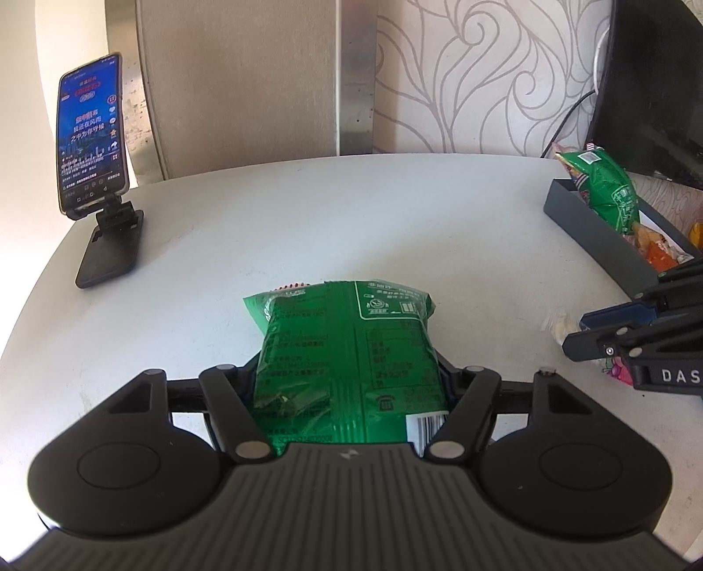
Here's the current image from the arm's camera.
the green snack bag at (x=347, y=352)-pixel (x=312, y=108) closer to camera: the green snack bag at (x=347, y=352)
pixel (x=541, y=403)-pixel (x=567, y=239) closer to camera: pixel (x=541, y=403)
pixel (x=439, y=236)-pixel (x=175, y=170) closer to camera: pixel (x=439, y=236)
